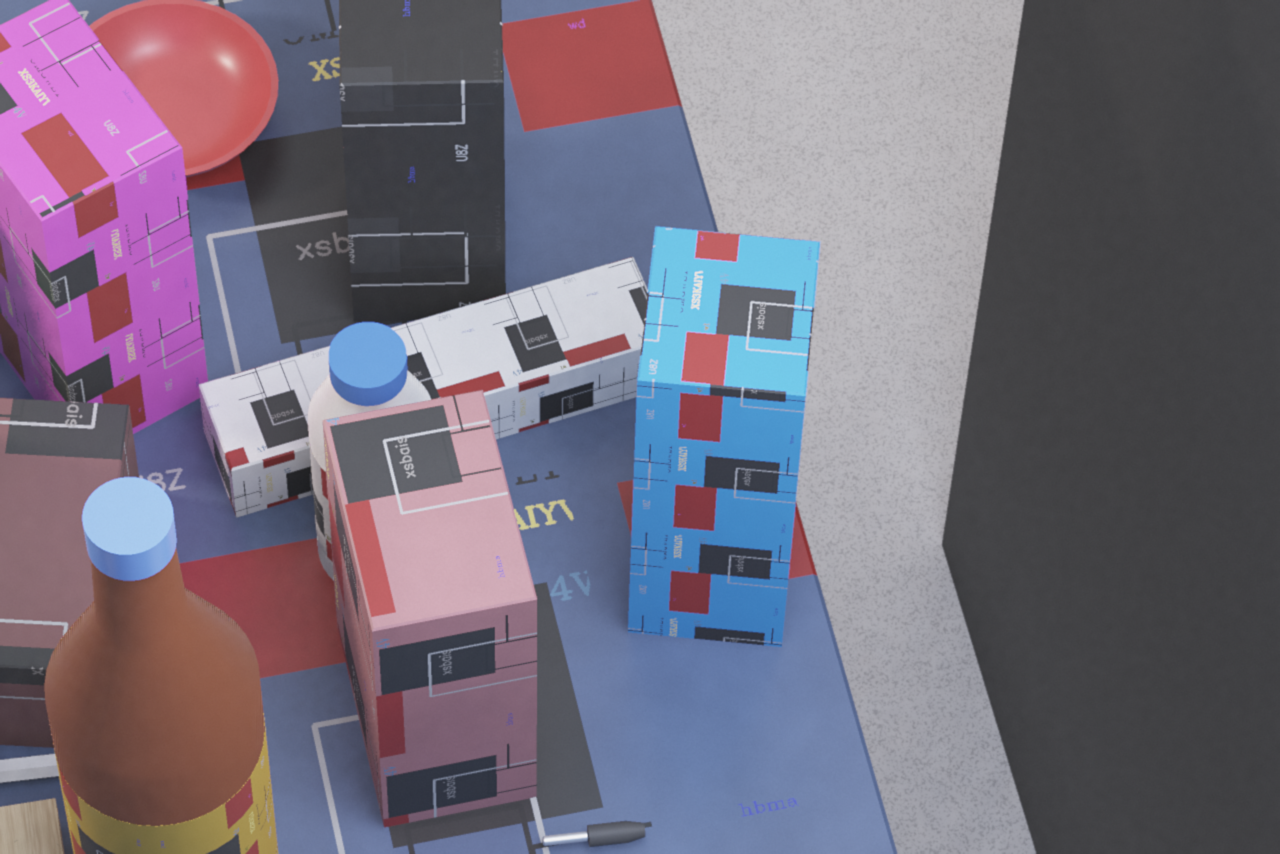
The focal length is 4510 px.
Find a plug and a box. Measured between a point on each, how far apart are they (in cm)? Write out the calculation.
Plug: pixel (601, 834), depth ≈ 176.7 cm
Box: pixel (719, 434), depth ≈ 169.1 cm
Offset across the image ≈ 16.3 cm
Depth offset = 176.7 - 169.1 = 7.6 cm
Straight-line distance = √(offset across the image² + depth offset²) = √(16.3² + 7.6²) = 18.0 cm
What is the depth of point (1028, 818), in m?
2.589
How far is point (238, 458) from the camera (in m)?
1.821
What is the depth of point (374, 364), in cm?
172.2
